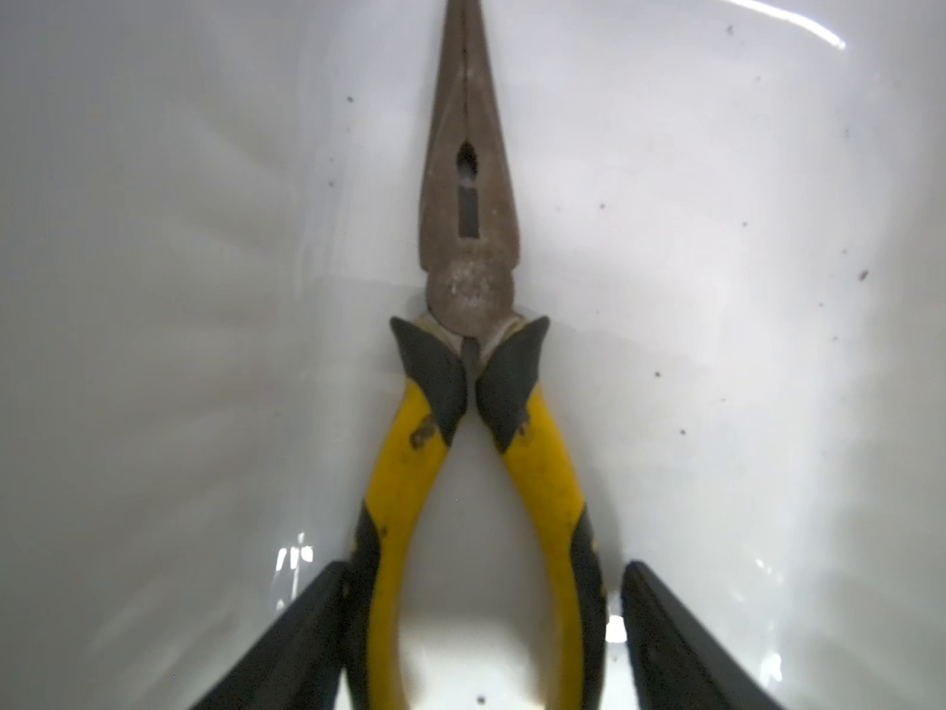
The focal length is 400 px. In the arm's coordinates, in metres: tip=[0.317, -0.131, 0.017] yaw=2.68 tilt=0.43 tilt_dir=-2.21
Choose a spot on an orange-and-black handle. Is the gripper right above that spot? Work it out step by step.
Orange-and-black handle: at (510, 398)
Spot straight below the gripper: (483, 570)
Error right in the picture ≈ 0.005 m
Error up in the picture ≈ 0.042 m
Picture right, in the arm's axes = (cos(yaw), sin(yaw)) = (cos(2.68), sin(2.68)) = (-0.895, 0.445)
Picture up, in the arm's axes = (-sin(yaw), cos(yaw)) = (-0.445, -0.895)
Move = error right * picture right + error up * picture up = 0.005 * (-0.895, 0.445) + 0.042 * (-0.445, -0.895) = (-0.023, -0.035) m
New position = tip + move = (0.317, -0.131) + (-0.023, -0.035) = (0.294, -0.166) m
Length of the move = sqrt((-0.023)^2 + (-0.035)^2) = 0.042 m
Lined up (within 0.02 m)? 0.042 >= 0.02, so no
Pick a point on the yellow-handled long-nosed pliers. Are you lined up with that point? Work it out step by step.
Yellow-handled long-nosed pliers: at (470, 339)
Spot straight below the gripper: (483, 570)
Error right in the picture ≈ -0.003 m
Error up in the picture ≈ 0.053 m
Picture right, in the arm's axes = (cos(yaw), sin(yaw)) = (cos(2.68), sin(2.68)) = (-0.895, 0.445)
Picture up, in the arm's axes = (-sin(yaw), cos(yaw)) = (-0.445, -0.895)
Move = error right * picture right + error up * picture up = -0.003 * (-0.895, 0.445) + 0.053 * (-0.445, -0.895) = (-0.021, -0.049) m
New position = tip + move = (0.317, -0.131) + (-0.021, -0.049) = (0.296, -0.180) m
Length of the move = sqrt((-0.021)^2 + (-0.049)^2) = 0.053 m
Lined up (within 0.02 m)? 0.053 >= 0.02, so no
